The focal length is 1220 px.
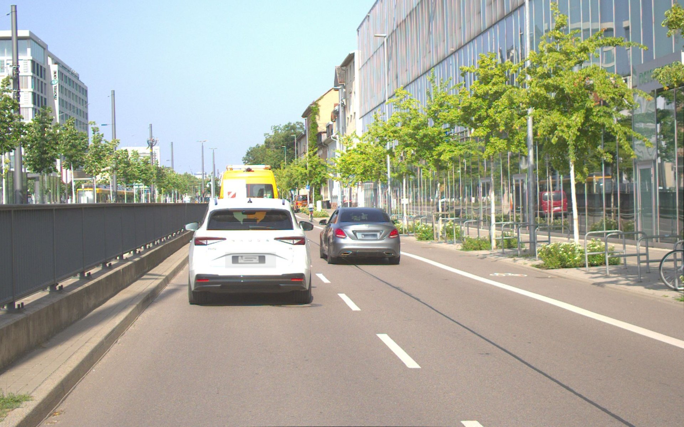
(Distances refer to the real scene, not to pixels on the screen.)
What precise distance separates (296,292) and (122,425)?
816 centimetres

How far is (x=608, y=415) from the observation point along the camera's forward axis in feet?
31.0

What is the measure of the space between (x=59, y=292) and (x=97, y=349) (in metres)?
1.43

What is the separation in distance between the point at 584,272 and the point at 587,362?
15442 millimetres

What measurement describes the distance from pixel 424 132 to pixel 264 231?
31.7 metres

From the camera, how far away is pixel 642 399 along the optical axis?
1025cm

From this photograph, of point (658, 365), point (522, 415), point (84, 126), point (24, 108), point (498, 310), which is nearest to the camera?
point (522, 415)

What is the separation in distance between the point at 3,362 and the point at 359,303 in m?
10.5

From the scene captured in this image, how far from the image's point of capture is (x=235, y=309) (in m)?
18.9

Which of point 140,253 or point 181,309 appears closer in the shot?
point 181,309

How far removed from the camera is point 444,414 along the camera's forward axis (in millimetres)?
9529

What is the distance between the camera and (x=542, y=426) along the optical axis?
9.06 meters

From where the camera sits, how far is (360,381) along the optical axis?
1134 centimetres

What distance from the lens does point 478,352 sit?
13.5m

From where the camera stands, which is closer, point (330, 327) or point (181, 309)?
point (330, 327)

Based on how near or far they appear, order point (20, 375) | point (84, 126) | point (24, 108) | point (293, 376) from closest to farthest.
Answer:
point (20, 375), point (293, 376), point (24, 108), point (84, 126)

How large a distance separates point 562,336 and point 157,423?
738 centimetres

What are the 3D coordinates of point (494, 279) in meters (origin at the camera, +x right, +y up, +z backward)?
(3.43, -1.54, -27.08)

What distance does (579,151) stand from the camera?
26.6 meters

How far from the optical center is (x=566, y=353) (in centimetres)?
1346

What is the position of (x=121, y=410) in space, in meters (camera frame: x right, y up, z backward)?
(-1.73, -1.59, -9.68)

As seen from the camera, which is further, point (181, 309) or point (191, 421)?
point (181, 309)

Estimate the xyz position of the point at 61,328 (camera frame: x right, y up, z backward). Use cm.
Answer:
(-290, -124, -1271)
